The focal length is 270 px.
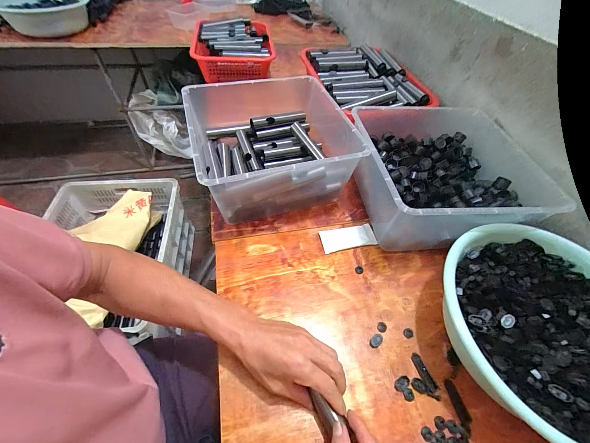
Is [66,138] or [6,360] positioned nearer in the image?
[6,360]

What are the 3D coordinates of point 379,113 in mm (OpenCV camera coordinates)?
(192, -245, 601)

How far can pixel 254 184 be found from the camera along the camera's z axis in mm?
469

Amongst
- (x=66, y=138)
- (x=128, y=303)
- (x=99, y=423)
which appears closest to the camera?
(x=99, y=423)

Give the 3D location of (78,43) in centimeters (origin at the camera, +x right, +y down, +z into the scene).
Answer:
(-75.9, -62.3, 93.9)

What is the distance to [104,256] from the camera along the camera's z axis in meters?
0.360

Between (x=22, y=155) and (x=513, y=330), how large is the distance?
222.1 centimetres

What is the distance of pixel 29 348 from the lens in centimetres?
22.3

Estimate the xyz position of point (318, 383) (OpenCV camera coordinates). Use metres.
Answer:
(0.026, 0.184, 0.300)

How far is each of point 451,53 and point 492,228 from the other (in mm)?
480

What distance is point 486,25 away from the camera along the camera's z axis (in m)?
0.548

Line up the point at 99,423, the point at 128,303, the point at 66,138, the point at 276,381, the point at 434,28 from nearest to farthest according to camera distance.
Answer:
1. the point at 99,423
2. the point at 276,381
3. the point at 128,303
4. the point at 434,28
5. the point at 66,138

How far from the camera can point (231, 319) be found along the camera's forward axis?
13.68 inches

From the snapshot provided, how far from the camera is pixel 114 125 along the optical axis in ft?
5.629

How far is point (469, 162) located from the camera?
56.9 cm

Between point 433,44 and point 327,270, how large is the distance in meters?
0.687

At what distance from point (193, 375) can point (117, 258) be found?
224mm

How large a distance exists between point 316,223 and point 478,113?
42.6 centimetres

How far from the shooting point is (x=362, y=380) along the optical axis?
0.373 metres

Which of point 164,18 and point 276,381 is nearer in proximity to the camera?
point 276,381

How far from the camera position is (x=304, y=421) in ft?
1.118

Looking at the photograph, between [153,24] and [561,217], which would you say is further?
[153,24]

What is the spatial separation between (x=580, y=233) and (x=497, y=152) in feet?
0.651
